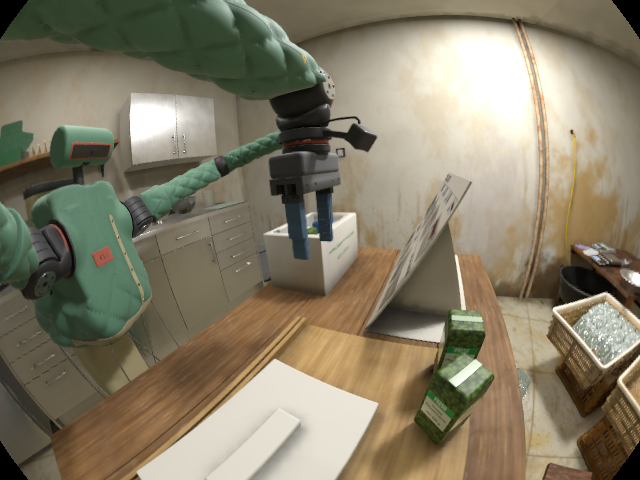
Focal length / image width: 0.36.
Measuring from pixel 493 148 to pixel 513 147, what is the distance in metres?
0.184

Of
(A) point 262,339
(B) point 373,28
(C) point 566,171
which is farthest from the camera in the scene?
(B) point 373,28

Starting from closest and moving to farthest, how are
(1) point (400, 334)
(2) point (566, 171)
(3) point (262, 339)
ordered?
(1) point (400, 334), (3) point (262, 339), (2) point (566, 171)

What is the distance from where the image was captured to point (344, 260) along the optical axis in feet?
2.016

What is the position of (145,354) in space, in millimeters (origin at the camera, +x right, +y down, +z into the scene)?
(-1134, 744, 1040)

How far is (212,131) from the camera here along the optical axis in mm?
1696

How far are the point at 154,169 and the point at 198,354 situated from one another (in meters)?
1.888

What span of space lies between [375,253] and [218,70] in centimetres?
68.9

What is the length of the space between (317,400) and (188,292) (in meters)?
1.497

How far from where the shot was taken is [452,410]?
0.136 metres

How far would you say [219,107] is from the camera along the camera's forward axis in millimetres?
2041

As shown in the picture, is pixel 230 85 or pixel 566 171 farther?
pixel 566 171

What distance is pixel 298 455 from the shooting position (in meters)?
0.153

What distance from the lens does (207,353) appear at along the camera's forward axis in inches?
13.57

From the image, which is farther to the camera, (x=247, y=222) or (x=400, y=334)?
(x=247, y=222)

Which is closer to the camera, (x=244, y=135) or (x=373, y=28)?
(x=373, y=28)

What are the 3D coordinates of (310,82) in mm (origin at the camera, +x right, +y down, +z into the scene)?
(-10, -171, 206)

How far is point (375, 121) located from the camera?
167.4 centimetres

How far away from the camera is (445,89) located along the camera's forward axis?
1317mm

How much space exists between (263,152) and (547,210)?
2128 millimetres

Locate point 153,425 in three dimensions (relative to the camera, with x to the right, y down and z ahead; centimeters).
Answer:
(-23.5, 26.2, 18.1)

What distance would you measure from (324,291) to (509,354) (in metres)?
0.408

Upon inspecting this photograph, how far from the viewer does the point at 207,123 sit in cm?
163.1
